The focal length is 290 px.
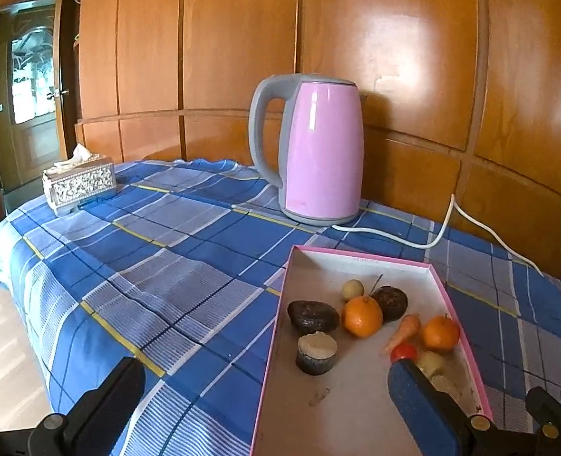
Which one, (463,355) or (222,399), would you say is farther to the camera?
(463,355)

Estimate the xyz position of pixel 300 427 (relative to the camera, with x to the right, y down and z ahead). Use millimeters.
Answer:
(17, 148, 182)

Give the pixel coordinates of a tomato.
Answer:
(404, 352)

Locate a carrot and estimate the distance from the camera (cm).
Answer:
[404,327], 26.4 cm

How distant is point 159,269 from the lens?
364mm

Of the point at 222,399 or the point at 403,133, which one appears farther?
the point at 403,133

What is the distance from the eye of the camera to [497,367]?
0.24 metres

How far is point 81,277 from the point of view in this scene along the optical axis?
1.093 feet

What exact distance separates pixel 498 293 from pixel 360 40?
54.2 centimetres

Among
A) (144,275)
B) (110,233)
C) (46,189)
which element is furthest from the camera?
(46,189)

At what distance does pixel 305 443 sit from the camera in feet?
0.56

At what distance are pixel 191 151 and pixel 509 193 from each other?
86.3 cm

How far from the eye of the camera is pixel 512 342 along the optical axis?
0.27m

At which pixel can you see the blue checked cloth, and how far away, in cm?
(173,275), 35.3 cm

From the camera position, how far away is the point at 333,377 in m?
0.23

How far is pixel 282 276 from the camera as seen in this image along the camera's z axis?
0.36 metres

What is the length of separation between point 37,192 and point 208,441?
409.2 centimetres

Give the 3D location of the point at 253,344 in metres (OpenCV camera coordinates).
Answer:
(-0.025, 0.109, 0.258)

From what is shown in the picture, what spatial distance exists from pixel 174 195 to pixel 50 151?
3857 millimetres

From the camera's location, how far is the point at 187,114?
2.685ft
